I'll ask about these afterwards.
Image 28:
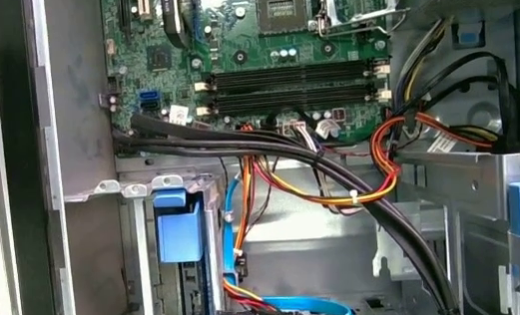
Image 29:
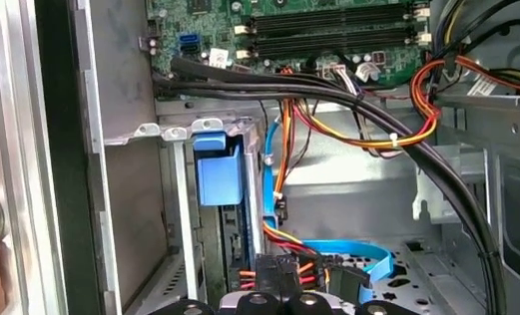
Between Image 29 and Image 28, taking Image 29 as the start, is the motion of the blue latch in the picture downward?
yes

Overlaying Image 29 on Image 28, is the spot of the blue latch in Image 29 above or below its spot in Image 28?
above

